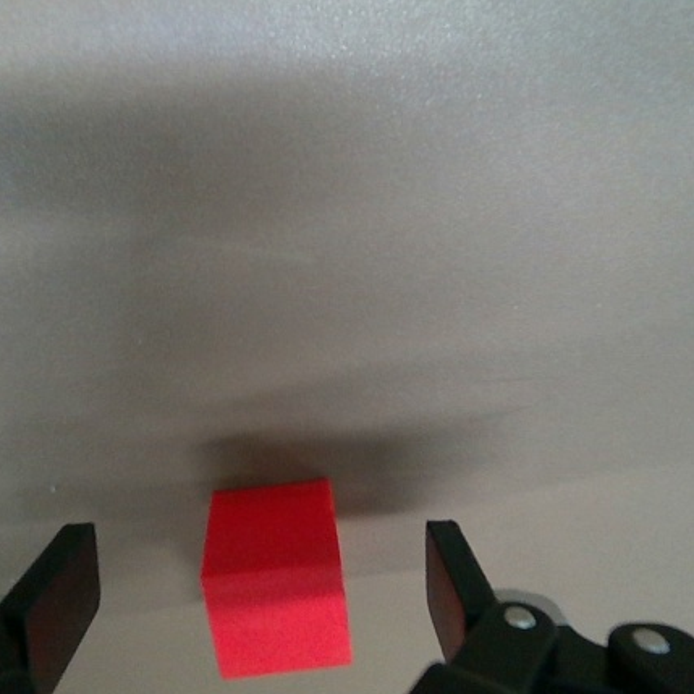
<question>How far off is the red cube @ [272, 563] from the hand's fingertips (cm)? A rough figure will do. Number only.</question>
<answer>1</answer>
